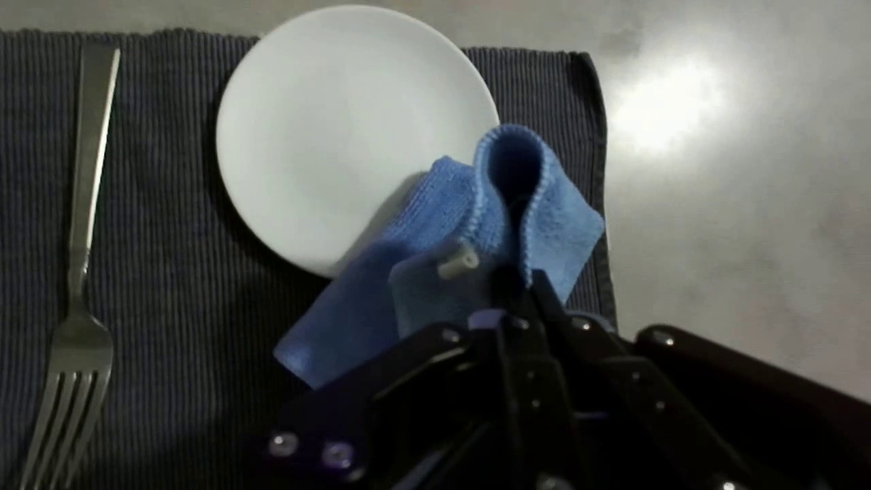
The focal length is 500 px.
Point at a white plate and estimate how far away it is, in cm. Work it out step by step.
Location: (358, 99)
Edges: (237, 209), (442, 35)
Size in the image = sqrt((442 - 237)**2 + (209 - 35)**2) = 269 px
Actual size ~ 13.6 cm
Distance from the camera = focal length * actual size / size in the image = 500 * 13.6 / 269 = 25.3 cm
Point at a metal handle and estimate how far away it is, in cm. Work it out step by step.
Location: (101, 55)
Edges: (84, 280), (101, 44)
Size in the image = sqrt((101 - 84)**2 + (280 - 44)**2) = 237 px
Actual size ~ 11.2 cm
Distance from the camera = focal length * actual size / size in the image = 500 * 11.2 / 237 = 23.6 cm
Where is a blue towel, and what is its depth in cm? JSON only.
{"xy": [500, 209], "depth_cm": 15.7}
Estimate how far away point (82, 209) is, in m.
0.23
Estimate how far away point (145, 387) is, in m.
0.23
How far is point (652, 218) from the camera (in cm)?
29.3
